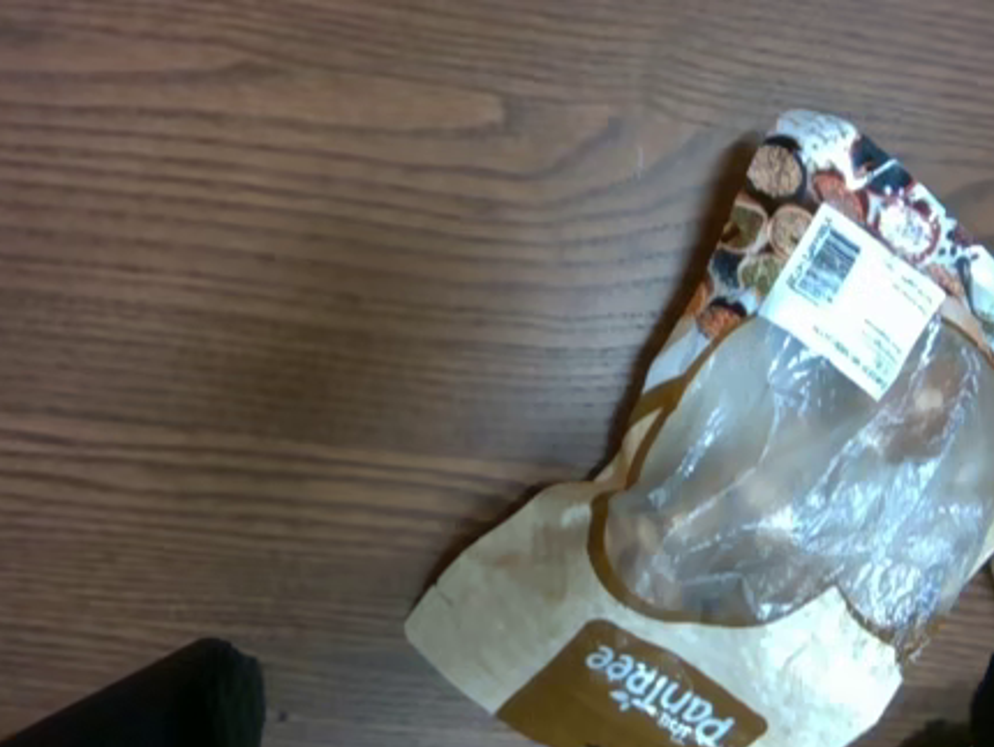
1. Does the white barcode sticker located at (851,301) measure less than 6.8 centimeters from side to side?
yes
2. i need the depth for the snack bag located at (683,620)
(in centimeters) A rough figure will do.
It's 22 centimeters away.
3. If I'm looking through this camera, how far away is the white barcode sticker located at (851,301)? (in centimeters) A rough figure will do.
It's 22 centimeters away.
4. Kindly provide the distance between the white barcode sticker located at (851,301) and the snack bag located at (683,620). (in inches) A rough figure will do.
About 4 inches.
